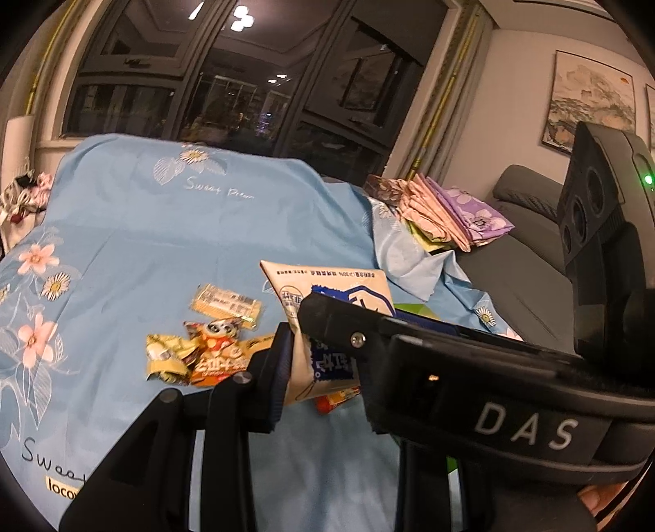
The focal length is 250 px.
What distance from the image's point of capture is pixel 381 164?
149.8 centimetres

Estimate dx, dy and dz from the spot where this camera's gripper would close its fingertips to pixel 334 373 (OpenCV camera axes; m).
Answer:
(0.003, 0.011, -0.026)

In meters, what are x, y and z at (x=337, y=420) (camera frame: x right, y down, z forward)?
(0.010, 0.178, 0.256)

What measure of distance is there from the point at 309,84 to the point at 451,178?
985 mm

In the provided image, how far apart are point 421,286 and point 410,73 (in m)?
1.42

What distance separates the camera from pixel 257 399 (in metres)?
0.07

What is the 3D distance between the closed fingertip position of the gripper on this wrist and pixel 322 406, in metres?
0.18

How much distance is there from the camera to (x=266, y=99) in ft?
3.39

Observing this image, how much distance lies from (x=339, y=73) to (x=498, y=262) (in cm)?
121.1

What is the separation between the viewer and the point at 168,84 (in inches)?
28.15

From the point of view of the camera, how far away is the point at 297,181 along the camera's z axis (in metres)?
0.66

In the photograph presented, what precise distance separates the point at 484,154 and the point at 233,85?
1.41 m

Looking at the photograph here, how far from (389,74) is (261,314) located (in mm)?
1588

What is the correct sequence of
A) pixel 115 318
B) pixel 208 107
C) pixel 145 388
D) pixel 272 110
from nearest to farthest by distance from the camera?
pixel 145 388 → pixel 115 318 → pixel 208 107 → pixel 272 110

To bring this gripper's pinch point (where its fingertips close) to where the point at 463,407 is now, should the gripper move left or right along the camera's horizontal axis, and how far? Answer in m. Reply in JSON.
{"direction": "right", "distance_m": 0.024}

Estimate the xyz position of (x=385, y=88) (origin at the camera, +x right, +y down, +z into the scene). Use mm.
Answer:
(355, -1120, 1241)

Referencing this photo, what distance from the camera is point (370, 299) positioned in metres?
0.14

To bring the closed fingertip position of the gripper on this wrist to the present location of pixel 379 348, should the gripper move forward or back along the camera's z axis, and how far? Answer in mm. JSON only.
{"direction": "back", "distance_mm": 58}

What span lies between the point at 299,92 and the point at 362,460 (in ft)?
4.47

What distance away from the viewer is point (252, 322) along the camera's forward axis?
34.7 cm

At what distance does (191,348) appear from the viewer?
0.22 metres

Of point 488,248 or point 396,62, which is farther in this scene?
point 396,62

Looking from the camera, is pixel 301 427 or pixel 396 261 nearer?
pixel 301 427

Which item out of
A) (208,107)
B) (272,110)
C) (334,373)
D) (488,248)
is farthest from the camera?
(272,110)

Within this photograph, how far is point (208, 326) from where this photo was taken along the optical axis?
0.851ft

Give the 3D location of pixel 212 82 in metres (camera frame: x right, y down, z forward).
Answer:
(-0.554, -0.891, 0.860)

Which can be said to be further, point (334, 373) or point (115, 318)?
point (115, 318)
